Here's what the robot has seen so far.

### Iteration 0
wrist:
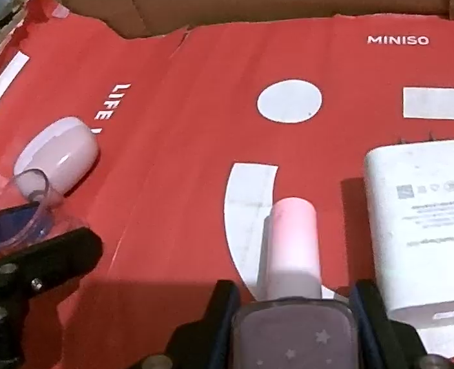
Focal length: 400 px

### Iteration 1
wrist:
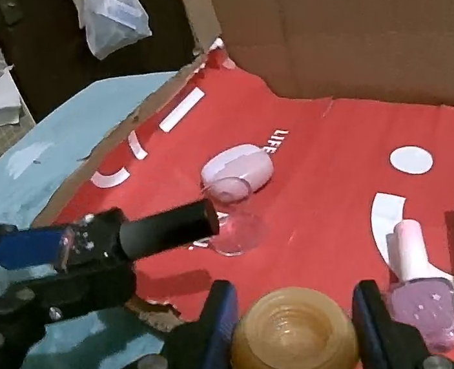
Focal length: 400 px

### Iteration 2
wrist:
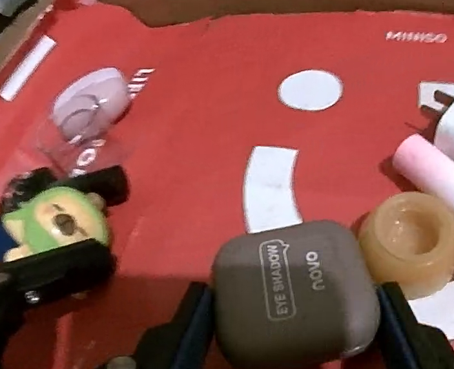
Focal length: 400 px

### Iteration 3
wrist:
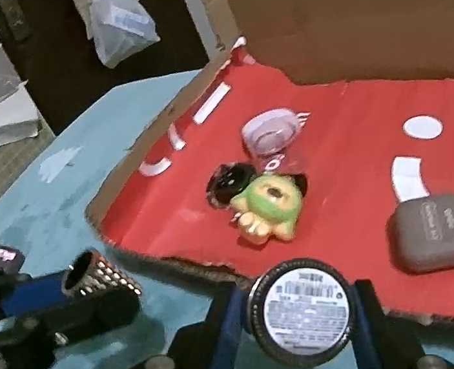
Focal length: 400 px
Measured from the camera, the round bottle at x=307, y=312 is 4.0 inches away.
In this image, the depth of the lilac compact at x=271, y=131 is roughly 13.2 inches.
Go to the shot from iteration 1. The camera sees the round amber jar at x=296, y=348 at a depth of 3.7 inches.
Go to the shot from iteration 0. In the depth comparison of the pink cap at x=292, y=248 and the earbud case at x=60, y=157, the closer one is the pink cap.
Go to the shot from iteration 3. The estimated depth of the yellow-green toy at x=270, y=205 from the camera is 10.0 inches.
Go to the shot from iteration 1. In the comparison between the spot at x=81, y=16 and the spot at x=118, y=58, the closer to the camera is the spot at x=81, y=16.
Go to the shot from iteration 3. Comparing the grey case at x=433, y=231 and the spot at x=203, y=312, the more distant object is the spot at x=203, y=312.
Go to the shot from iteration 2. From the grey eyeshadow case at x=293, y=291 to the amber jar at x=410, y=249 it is 1.7 inches.
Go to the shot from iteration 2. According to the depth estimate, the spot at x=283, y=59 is 8.7 inches from the camera.
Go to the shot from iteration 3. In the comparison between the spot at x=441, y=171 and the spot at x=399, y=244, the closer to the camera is the spot at x=399, y=244.
